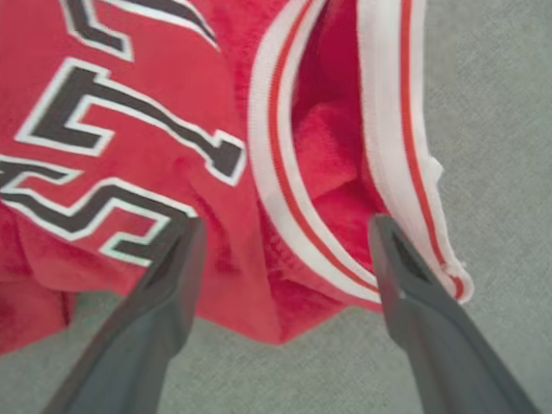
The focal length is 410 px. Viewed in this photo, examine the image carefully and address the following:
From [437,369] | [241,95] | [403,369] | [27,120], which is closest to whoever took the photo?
[437,369]

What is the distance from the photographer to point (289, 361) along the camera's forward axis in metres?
0.21

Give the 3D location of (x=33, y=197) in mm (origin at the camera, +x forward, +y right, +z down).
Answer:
(114, -66, -3)

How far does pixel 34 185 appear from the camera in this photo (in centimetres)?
11.2

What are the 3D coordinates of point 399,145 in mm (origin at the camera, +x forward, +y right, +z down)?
(141, 43, -21)

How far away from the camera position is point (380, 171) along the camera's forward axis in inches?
5.70

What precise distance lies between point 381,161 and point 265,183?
0.04 metres

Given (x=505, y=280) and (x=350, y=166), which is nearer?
(x=350, y=166)

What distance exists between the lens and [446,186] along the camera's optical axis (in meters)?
0.22

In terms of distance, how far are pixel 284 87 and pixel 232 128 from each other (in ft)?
0.08

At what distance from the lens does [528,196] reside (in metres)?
0.23

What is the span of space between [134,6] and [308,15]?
0.06 metres

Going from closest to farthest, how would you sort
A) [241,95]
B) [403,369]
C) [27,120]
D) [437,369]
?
[437,369] → [27,120] → [241,95] → [403,369]

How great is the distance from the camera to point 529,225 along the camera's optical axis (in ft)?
0.76

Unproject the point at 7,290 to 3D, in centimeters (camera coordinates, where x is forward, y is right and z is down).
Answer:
(15.4, -9.6, 3.0)

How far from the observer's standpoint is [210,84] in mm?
121

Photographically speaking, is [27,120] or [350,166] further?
[350,166]

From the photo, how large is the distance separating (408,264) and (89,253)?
9.9cm

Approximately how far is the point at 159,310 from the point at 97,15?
80 mm

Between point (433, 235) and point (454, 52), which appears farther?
point (454, 52)

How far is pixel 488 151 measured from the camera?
226 millimetres

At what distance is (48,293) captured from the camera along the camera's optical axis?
16.0 cm

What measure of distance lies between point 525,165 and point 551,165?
1.9 centimetres
